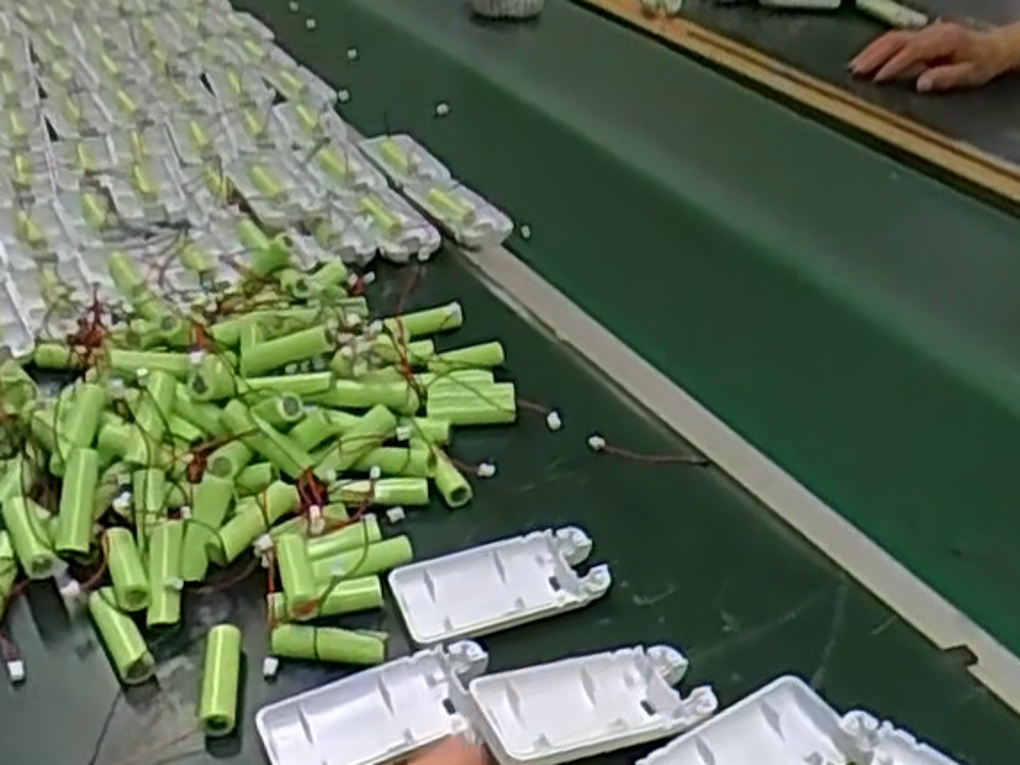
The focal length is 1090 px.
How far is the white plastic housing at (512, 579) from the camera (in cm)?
49.2
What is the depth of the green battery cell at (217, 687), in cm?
44.8
